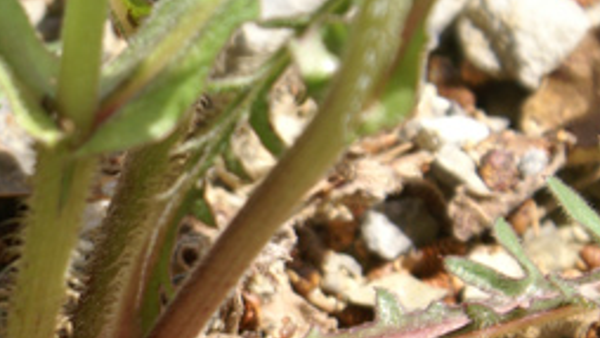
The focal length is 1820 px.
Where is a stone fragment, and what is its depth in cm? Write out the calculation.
Pixel: (520, 29)
Edges: (457, 34), (589, 24)
Span in pixels = √((589 - 457)² + (34 - 24)²) = 132 px
Real span ≈ 2.8 cm
Distance from the camera = focal length × real span / span in pixels = 1820 × 2.8 / 132 = 38.6 cm
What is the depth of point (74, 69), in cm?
22.2
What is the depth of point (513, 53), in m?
0.381
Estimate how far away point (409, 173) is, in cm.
36.0
